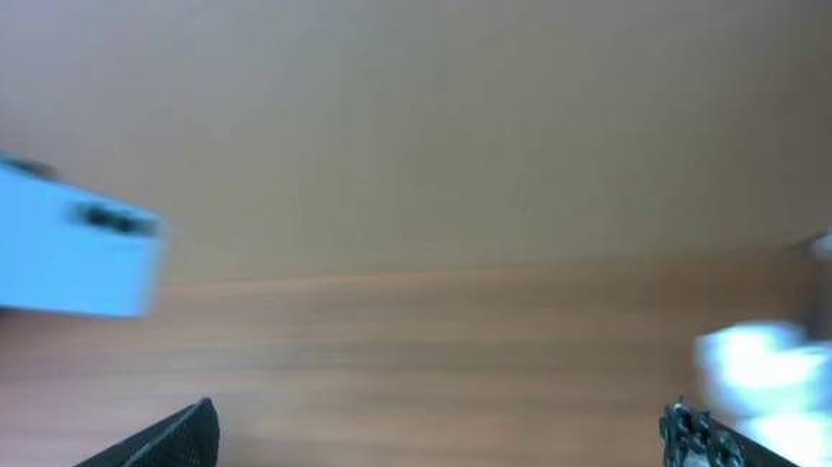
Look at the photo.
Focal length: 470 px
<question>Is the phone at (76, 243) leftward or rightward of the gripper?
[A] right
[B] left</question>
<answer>B</answer>
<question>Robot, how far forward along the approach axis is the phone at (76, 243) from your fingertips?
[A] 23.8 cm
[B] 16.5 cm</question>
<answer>B</answer>
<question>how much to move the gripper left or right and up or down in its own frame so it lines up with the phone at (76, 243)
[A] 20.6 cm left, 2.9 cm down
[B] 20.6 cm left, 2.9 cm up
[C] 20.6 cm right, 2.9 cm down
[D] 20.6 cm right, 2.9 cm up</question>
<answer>A</answer>
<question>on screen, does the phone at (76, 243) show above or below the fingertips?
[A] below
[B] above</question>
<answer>B</answer>
